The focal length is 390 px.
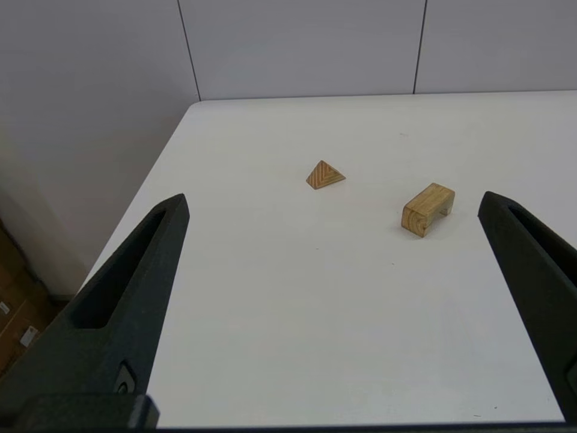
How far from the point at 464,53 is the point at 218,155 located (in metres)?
0.454

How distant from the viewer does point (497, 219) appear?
0.367ft

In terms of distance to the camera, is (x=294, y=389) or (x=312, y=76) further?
(x=312, y=76)

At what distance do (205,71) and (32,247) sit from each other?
2.550ft

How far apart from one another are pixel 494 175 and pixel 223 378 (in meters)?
0.414

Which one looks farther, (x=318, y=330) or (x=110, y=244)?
(x=110, y=244)

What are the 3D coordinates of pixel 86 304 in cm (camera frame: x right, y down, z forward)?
(-4.2, 1.8, 8.2)

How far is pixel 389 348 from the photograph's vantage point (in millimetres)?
317

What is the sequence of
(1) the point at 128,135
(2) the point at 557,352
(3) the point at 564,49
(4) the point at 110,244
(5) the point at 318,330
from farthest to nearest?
(1) the point at 128,135 → (3) the point at 564,49 → (4) the point at 110,244 → (5) the point at 318,330 → (2) the point at 557,352

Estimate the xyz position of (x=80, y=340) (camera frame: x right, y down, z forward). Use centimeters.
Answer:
(-3.8, 2.3, 7.3)

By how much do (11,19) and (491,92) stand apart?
0.833 meters

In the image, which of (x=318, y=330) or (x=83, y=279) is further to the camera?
(x=83, y=279)

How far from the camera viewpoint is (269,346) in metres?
0.329

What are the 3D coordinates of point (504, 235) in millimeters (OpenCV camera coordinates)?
(62, 5, 107)

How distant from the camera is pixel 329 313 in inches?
13.74

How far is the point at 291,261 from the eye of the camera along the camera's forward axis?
0.404 meters

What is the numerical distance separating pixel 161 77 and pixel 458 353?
0.657 m

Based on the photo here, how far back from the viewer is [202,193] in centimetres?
50.6

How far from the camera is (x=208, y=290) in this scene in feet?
1.248

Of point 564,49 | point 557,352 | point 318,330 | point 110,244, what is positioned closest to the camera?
point 557,352

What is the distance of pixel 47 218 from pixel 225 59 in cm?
66.8

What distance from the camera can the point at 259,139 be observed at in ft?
1.986

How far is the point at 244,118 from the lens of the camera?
0.665m
